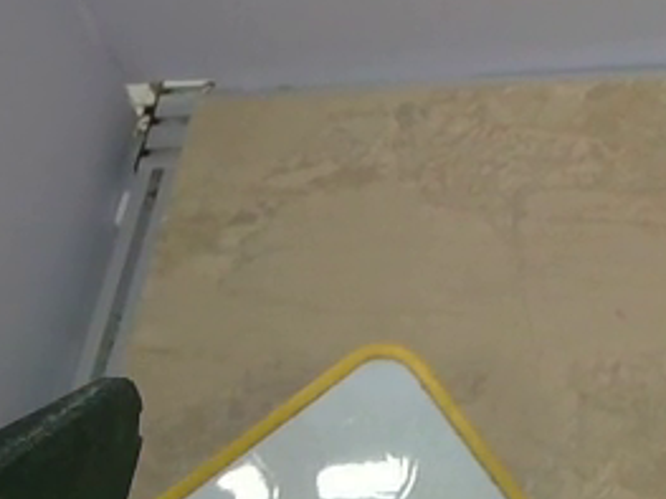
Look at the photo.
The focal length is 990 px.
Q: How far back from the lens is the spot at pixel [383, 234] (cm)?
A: Somewhere near 59.5 centimetres.
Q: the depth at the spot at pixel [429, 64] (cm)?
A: The camera is 67.4 centimetres from the spot at pixel [429, 64].
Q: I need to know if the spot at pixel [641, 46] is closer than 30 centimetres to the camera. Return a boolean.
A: False
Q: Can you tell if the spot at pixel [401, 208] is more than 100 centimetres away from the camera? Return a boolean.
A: False
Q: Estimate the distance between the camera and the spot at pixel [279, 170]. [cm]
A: 64.5 centimetres or so.
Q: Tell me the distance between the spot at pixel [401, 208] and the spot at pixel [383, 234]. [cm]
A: It comes to 2.1 centimetres.
